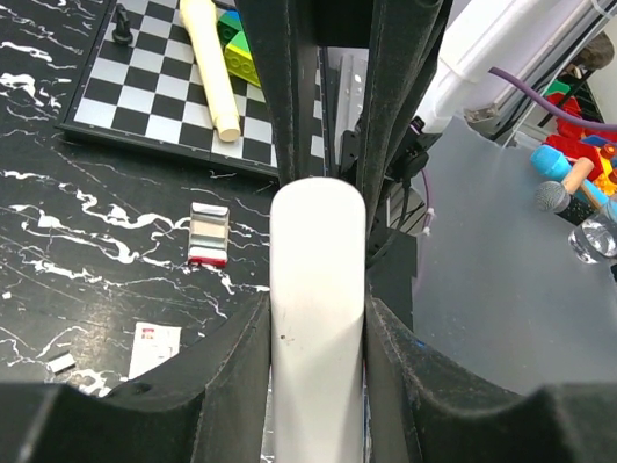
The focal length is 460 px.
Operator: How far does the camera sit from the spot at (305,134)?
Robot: I'd say 15.3 cm.
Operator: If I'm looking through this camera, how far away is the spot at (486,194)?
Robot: The depth is 71.3 cm.
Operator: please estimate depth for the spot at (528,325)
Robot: Roughly 59.0 cm.
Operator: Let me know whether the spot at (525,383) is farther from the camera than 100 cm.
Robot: No.
